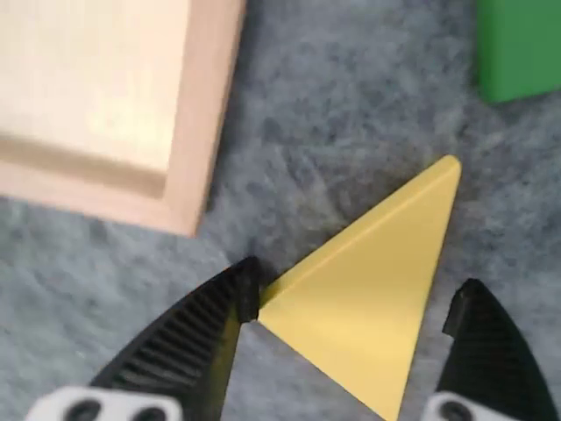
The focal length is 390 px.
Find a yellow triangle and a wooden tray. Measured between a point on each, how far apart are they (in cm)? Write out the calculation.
Yellow triangle: at (347, 307), depth ~ 11.2 cm
Wooden tray: at (114, 85), depth ~ 9.3 cm
Gap in the image plane ~ 8.1 cm
Depth gap = 11.2 - 9.3 = 1.9 cm
Distance = sqrt(gap in the image plane**2 + depth gap**2) = sqrt(8.1**2 + 1.9**2) = 8.3 cm
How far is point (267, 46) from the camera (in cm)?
9.1
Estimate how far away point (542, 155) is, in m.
0.101
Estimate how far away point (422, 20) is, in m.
0.087
